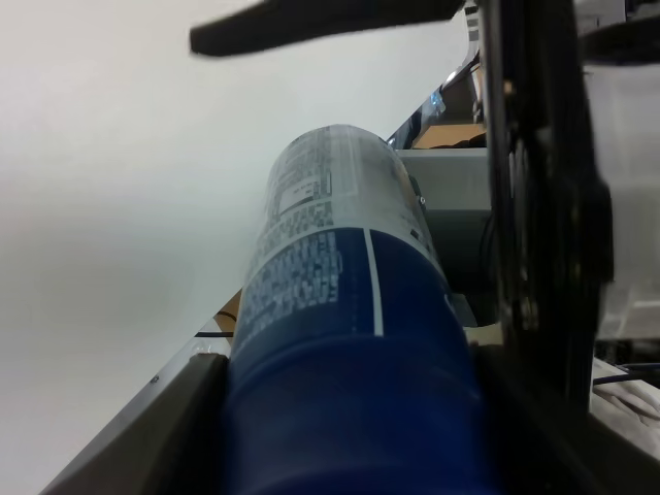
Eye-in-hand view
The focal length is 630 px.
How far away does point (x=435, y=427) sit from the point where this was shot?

About 7.9 cm from the camera.

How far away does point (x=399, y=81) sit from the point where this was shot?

About 62.8 cm from the camera.

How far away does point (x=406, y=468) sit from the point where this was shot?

About 7.3 cm from the camera.

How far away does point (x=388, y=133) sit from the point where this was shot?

About 61.8 cm from the camera.

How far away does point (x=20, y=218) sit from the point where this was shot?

About 33.3 cm from the camera.

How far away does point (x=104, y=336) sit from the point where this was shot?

About 38.1 cm from the camera.

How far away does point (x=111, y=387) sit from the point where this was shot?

I'd estimate 38.8 cm.

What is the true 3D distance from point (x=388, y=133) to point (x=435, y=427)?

Around 55.7 cm.

